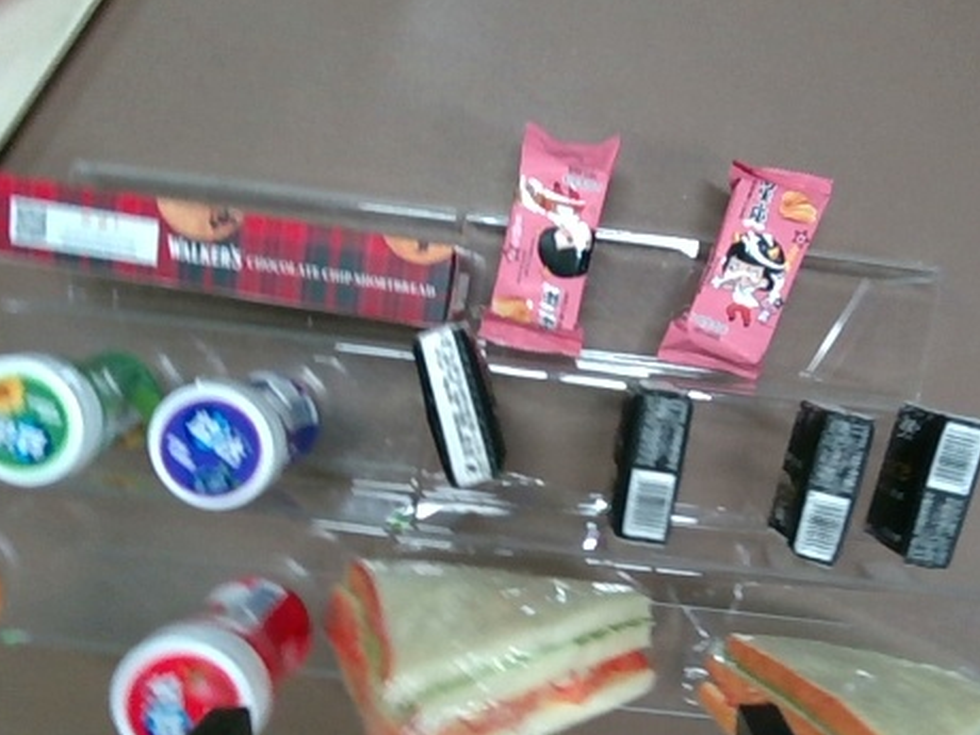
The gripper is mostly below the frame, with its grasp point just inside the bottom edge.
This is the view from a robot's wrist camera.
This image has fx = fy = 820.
gripper advance to level with the red-lidded cup - 5.6 inches
the red-lidded cup horizontal side vs hand - left
